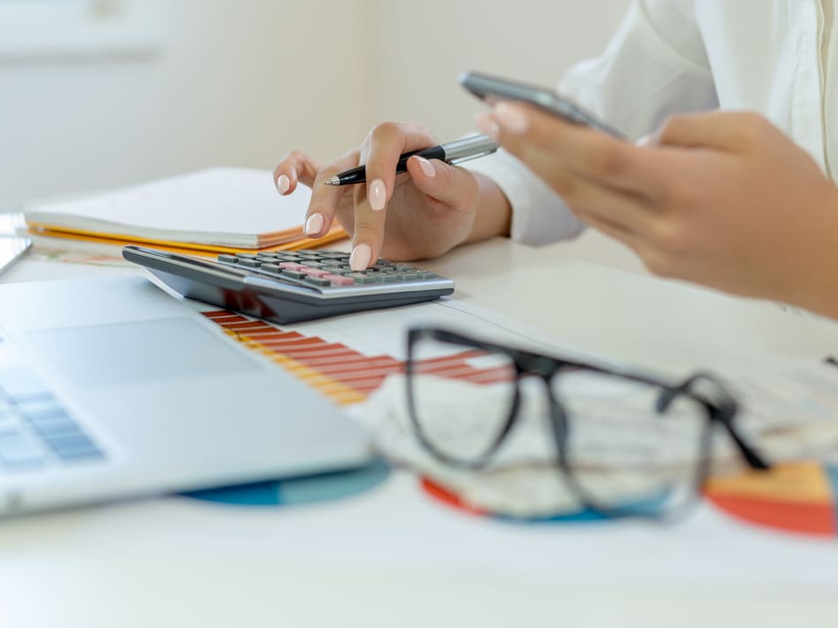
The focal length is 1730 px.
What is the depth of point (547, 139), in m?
0.693
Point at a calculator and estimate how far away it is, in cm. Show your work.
Location: (289, 283)
Edges: (123, 256), (452, 292)
Span in the image = sqrt((452 - 123)^2 + (292 - 256)^2) = 331 px
True span: about 16.6 cm
Distance = focal length * true span / span in the image = 1730 * 16.6 / 331 = 86.8 cm
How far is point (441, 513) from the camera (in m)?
0.624
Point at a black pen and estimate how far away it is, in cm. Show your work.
Location: (436, 153)
Edges: (324, 183), (497, 142)
Span in the image = sqrt((497 - 324)^2 + (183 - 142)^2) = 178 px
True span: about 10.3 cm
Distance = focal length * true span / span in the image = 1730 * 10.3 / 178 = 100.1 cm
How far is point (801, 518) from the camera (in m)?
0.612
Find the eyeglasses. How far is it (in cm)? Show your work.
Location: (576, 415)
Edges: (408, 378), (764, 468)
Span in the image = sqrt((764 - 408)^2 + (468 - 378)^2) = 367 px
True span: about 13.9 cm
Distance = focal length * true span / span in the image = 1730 * 13.9 / 367 = 65.5 cm
